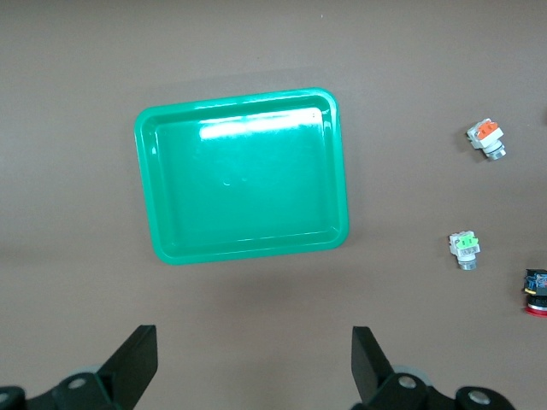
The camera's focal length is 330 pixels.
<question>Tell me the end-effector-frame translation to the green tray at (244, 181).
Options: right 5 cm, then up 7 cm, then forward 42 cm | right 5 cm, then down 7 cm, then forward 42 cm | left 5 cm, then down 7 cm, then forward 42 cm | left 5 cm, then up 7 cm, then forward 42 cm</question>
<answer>left 5 cm, then up 7 cm, then forward 42 cm</answer>
